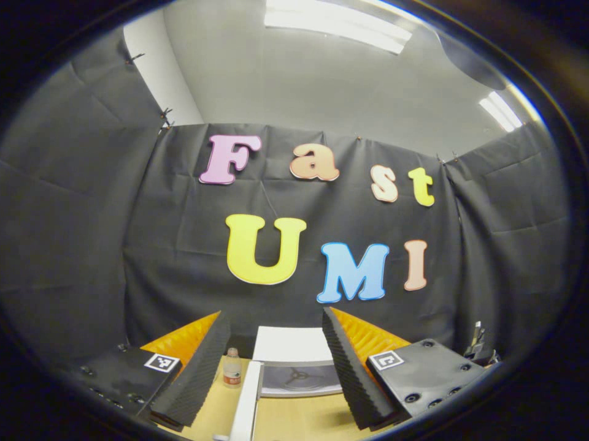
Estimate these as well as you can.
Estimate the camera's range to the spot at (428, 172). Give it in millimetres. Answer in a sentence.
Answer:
The depth of the spot at (428, 172) is 1143 millimetres.
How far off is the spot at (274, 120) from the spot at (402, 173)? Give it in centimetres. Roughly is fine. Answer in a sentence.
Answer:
distance from the spot at (402, 173) to the spot at (274, 120) is roughly 220 centimetres
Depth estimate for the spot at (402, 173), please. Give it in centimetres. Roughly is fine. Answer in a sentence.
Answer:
Seen from the camera, the spot at (402, 173) lies at a depth of 110 centimetres.
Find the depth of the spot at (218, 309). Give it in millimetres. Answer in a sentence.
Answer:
The camera sees the spot at (218, 309) at a depth of 677 millimetres.
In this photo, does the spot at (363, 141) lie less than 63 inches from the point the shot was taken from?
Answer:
Yes
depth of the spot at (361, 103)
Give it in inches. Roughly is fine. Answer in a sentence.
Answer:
The distance between the lens and the spot at (361, 103) is 79 inches.
